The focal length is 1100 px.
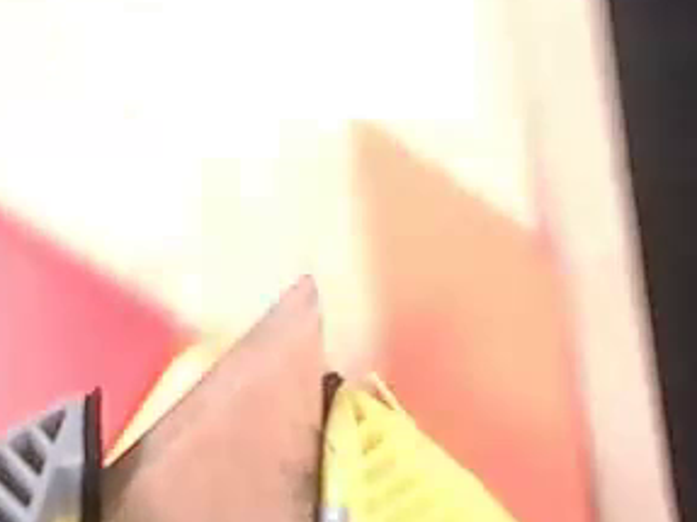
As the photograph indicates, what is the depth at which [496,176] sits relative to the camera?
0.514 ft

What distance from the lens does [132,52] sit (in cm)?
14.5

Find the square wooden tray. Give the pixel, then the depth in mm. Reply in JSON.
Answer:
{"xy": [586, 178], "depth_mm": 159}

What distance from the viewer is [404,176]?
0.507 feet

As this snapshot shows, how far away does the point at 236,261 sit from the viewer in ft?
0.499

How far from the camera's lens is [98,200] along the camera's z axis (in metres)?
0.147

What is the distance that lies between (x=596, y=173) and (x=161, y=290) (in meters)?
0.062

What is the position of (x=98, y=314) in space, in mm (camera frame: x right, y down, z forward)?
(-34, 7, 148)

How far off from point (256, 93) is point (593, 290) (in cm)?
5.5

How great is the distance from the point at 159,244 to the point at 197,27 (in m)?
0.030

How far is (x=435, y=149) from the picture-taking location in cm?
15.5

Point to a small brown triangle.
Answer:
[217, 484]

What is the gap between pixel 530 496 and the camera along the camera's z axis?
16.6cm

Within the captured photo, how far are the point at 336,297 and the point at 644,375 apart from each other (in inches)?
1.79

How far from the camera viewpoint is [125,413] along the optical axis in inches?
5.97

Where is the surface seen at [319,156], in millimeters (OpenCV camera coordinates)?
(-4, -14, 152)

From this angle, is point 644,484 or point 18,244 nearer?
point 18,244
